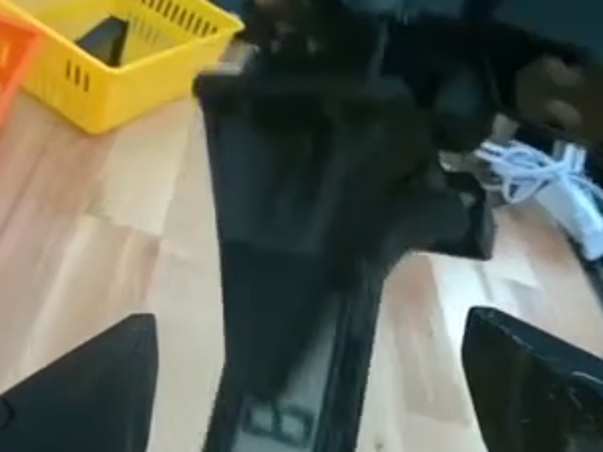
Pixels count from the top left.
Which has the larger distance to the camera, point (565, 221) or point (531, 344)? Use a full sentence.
Between point (565, 221) and point (531, 344), the more distant from the lens is point (565, 221).
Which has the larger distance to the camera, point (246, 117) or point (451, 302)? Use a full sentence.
Between point (246, 117) and point (451, 302), the more distant from the lens is point (451, 302).
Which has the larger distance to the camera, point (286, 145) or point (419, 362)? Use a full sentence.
Between point (286, 145) and point (419, 362), the more distant from the lens is point (419, 362).
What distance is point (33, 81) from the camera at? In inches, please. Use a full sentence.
The camera's distance to point (33, 81) comes out to 15.5 inches.
